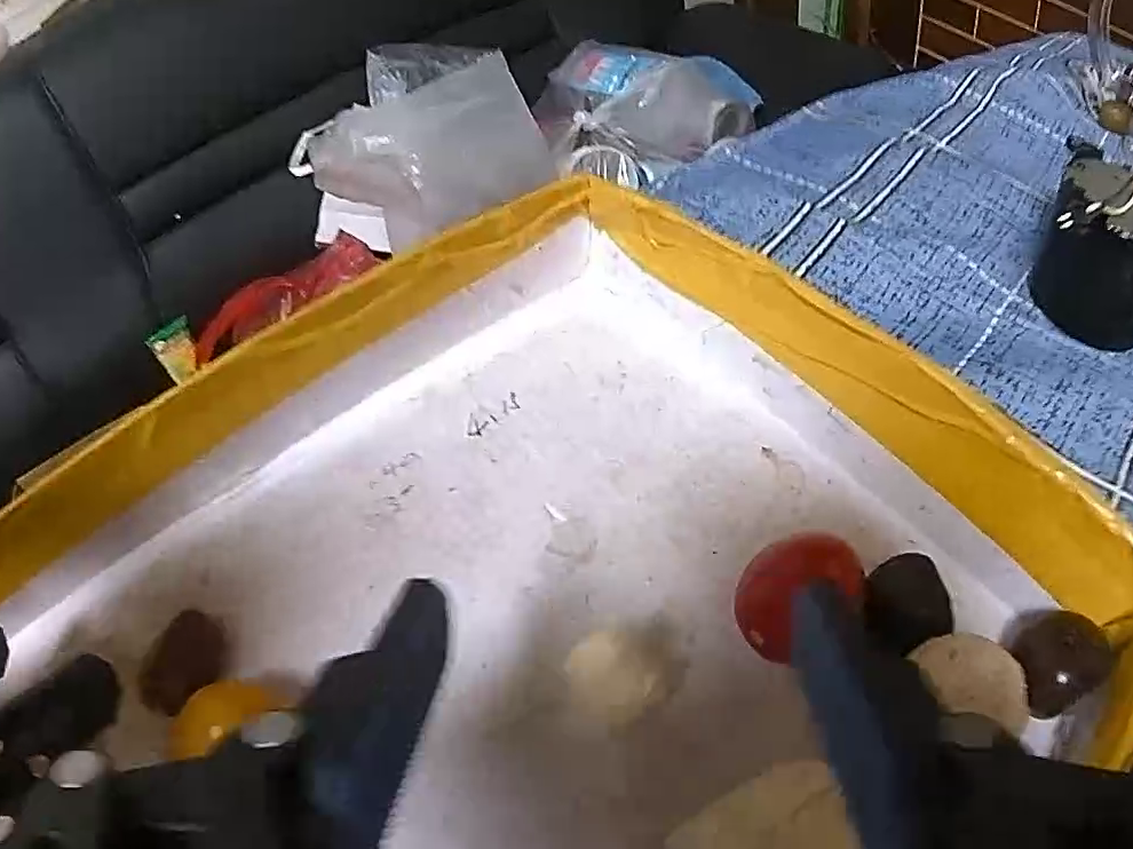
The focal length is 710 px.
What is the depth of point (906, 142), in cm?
30.9
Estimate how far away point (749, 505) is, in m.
0.189
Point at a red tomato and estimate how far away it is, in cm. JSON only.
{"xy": [794, 562], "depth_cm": 15.1}
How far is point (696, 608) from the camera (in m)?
0.171
